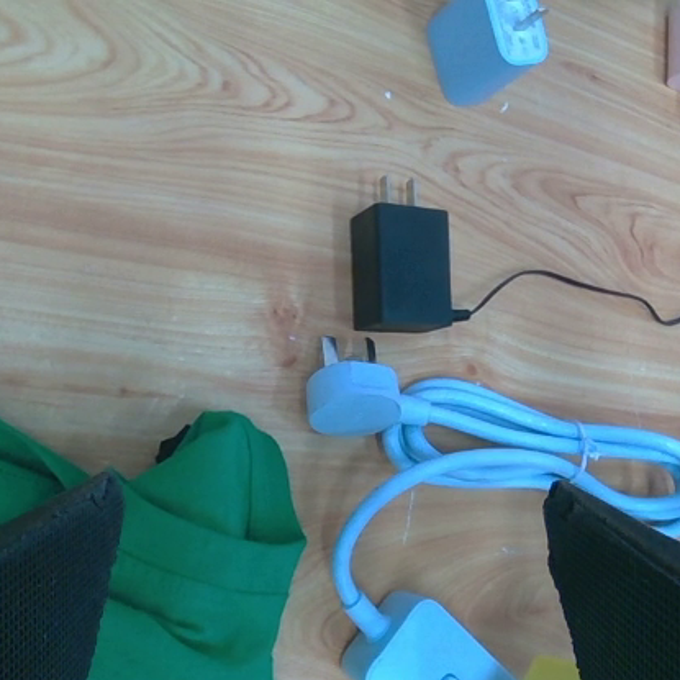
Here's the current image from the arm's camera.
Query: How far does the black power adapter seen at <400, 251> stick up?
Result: The black power adapter seen at <400, 251> stands 25 mm high.
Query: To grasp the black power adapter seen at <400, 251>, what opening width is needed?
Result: A gripper closing on the black power adapter seen at <400, 251> needs an opening of about 39 mm.
